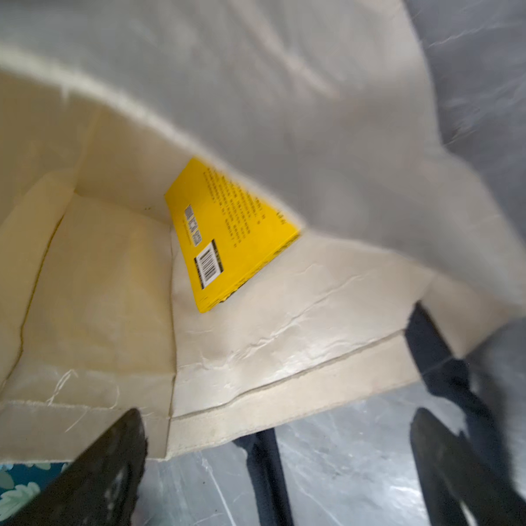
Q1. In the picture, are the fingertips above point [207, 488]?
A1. yes

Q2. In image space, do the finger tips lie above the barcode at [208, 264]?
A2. no

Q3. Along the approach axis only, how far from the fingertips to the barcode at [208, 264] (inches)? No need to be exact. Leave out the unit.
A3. 7

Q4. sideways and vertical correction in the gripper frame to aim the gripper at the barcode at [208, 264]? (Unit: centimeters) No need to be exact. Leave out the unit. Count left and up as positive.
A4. 6, -4

